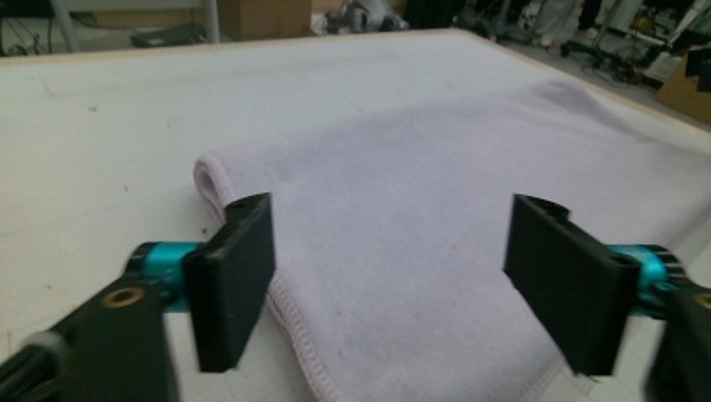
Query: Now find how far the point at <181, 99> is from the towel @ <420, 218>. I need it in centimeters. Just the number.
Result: 20.9
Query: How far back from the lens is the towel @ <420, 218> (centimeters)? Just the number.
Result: 21.8
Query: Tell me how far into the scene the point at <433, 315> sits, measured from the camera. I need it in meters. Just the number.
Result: 0.167
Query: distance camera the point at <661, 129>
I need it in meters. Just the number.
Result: 0.400
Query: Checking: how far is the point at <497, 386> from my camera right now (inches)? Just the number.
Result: 5.7
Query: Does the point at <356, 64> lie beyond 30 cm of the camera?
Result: Yes.
